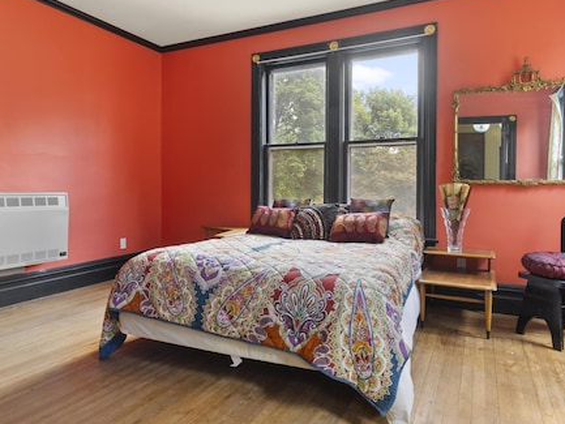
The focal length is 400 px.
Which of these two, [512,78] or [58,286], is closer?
[512,78]

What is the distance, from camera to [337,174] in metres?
3.96

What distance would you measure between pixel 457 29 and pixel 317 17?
1.33 m

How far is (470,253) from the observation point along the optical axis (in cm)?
305

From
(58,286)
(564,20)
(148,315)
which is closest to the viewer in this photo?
(148,315)

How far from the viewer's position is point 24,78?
11.3 feet

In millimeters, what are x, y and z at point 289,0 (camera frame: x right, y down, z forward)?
(60, -1949, 3647)

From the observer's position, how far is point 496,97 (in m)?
3.27

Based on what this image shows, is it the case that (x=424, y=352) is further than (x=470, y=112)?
No

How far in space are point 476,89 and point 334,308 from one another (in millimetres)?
2517

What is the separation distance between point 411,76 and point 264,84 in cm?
155

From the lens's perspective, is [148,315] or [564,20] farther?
[564,20]

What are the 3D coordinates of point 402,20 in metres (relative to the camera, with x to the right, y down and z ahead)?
(1.09, -1.75, 3.61)

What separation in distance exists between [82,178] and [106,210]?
0.44 m

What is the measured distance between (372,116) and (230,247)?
2035mm

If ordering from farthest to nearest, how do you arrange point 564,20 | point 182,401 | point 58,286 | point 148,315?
point 58,286 → point 564,20 → point 148,315 → point 182,401

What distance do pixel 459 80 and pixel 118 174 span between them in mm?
3559

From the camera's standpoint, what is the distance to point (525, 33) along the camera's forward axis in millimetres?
3185

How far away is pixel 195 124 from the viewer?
15.4 ft

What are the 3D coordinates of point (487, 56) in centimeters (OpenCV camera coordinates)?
(171, -130, 331)

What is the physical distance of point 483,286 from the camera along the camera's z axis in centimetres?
268

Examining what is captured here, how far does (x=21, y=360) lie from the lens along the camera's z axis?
7.73 feet

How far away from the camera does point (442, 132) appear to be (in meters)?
3.49
